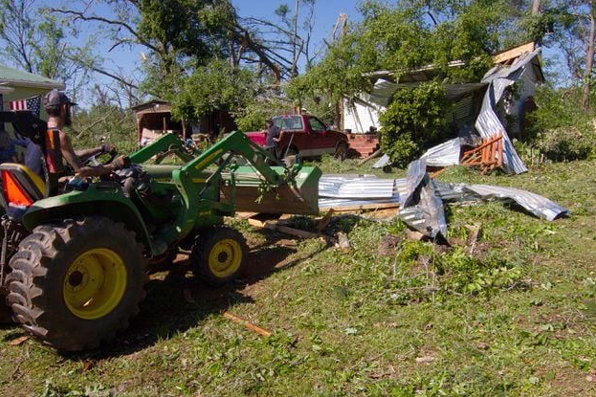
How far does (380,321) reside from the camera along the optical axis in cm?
441

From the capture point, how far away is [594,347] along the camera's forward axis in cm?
366

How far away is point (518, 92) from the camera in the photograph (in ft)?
52.1

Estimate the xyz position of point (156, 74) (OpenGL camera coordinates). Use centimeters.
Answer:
(-722, 635, -2518)

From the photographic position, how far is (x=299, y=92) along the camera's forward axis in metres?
18.7

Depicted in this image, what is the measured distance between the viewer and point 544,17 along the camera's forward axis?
22.8 metres

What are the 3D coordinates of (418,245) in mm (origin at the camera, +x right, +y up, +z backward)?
(1421, -552, -5737)

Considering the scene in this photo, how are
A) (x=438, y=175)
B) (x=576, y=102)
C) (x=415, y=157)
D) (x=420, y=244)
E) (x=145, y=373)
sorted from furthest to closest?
(x=576, y=102) > (x=415, y=157) > (x=438, y=175) > (x=420, y=244) > (x=145, y=373)

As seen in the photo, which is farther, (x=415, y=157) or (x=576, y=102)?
(x=576, y=102)

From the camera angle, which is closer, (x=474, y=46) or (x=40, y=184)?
(x=40, y=184)

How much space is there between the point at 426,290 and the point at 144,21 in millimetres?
25682

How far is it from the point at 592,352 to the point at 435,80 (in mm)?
11971

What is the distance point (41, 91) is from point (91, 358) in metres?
18.6

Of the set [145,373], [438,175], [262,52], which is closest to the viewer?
[145,373]

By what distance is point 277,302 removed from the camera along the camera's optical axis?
5.01m

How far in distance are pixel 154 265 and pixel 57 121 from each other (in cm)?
203

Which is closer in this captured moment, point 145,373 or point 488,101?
point 145,373

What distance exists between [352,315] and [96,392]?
7.32 ft

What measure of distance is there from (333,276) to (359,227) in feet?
6.09

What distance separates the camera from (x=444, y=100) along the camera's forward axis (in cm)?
1435

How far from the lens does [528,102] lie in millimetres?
16434

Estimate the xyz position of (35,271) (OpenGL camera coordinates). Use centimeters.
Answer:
(-188, -52, -357)

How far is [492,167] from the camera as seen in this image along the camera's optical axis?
38.9 ft
